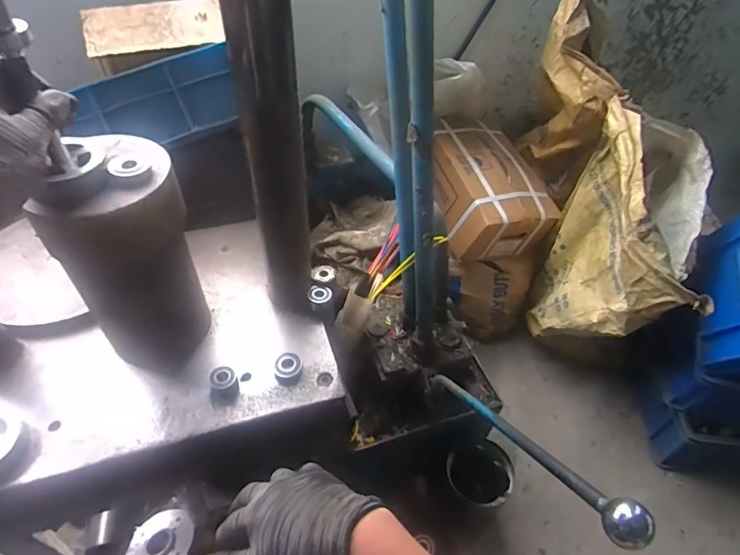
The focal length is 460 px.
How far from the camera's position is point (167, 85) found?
739 millimetres

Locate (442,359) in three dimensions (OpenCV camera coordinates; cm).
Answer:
(11.7, 13.2, 74.6)

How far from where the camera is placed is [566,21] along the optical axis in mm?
921

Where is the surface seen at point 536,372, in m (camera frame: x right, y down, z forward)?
(0.420, 0.240, 1.174)

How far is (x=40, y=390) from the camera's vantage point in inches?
23.16

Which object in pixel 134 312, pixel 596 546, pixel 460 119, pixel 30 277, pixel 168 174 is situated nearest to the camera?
pixel 168 174

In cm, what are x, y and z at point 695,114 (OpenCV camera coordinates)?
(113.6, -56.7, 162.0)

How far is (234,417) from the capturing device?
1.897 feet

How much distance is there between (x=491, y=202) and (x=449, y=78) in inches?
11.72

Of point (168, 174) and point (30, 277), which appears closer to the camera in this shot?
point (168, 174)

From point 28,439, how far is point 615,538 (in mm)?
611

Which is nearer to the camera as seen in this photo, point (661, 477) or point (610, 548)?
point (610, 548)

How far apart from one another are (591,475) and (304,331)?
789 millimetres

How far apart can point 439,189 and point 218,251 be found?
58.5 centimetres

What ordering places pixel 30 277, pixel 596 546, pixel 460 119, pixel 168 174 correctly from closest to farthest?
pixel 168 174 < pixel 30 277 < pixel 596 546 < pixel 460 119

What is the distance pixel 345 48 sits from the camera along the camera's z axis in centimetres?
109.4

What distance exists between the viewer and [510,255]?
115.8 cm

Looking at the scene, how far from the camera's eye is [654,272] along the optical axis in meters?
0.749

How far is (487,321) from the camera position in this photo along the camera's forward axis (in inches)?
47.20

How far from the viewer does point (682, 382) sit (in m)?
0.900

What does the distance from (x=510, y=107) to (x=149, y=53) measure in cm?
100.1

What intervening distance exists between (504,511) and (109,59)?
108.2 centimetres
